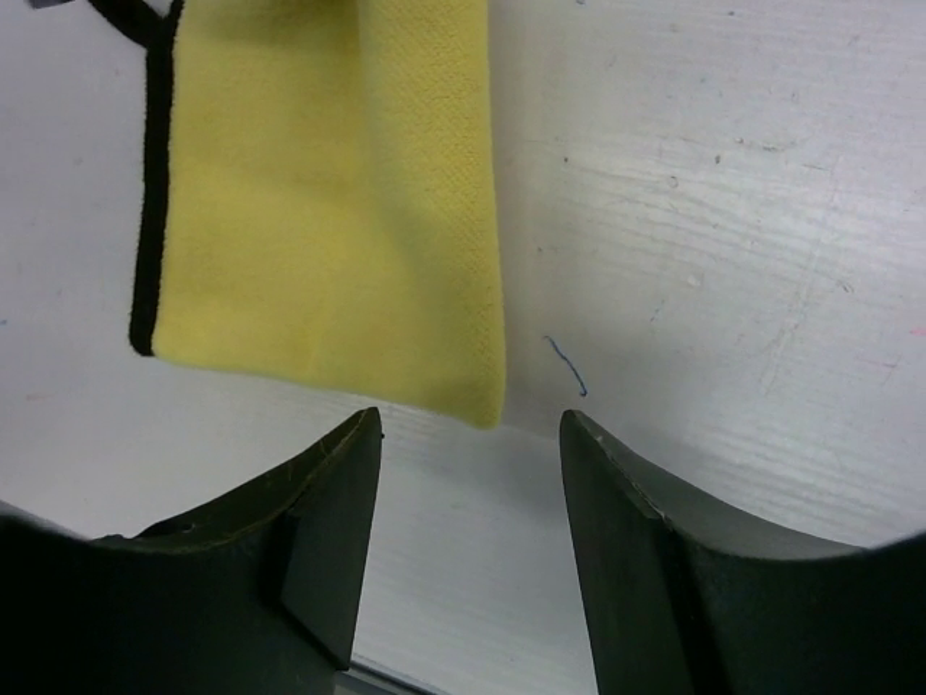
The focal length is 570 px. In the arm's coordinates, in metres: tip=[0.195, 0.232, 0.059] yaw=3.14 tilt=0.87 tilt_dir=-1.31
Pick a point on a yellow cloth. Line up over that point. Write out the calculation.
Yellow cloth: at (333, 242)
Where the gripper would land: (493, 411)
Gap right in the image: about -0.060 m
Gap up in the image: about 0.055 m
Image right, in the arm's axes = (cos(yaw), sin(yaw)) = (cos(3.14), sin(3.14)) = (-1.000, 0.002)
Image up, in the arm's axes = (-sin(yaw), cos(yaw)) = (-0.002, -1.000)
Move = gap right * image right + gap up * image up = -0.060 * (-1.000, 0.002) + 0.055 * (-0.002, -1.000) = (0.060, -0.055) m
New position = tip + move = (0.195, 0.232) + (0.060, -0.055) = (0.255, 0.177) m
Length of the move = sqrt(0.060^2 + (-0.055)^2) = 0.081 m
Lined up before moving (within 0.02 m)? 0.081 >= 0.02, so no
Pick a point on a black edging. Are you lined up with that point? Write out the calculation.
Black edging: at (159, 104)
Where the gripper would land: (493, 411)
Gap right in the image: about -0.141 m
Gap up in the image: about 0.114 m
Image right, in the arm's axes = (cos(yaw), sin(yaw)) = (cos(3.14), sin(3.14)) = (-1.000, 0.002)
Image up, in the arm's axes = (-sin(yaw), cos(yaw)) = (-0.002, -1.000)
Move = gap right * image right + gap up * image up = -0.141 * (-1.000, 0.002) + 0.114 * (-0.002, -1.000) = (0.141, -0.114) m
New position = tip + move = (0.195, 0.232) + (0.141, -0.114) = (0.336, 0.118) m
Length of the move = sqrt(0.141^2 + (-0.114)^2) = 0.181 m
Lined up (within 0.02 m)? 0.181 >= 0.02, so no
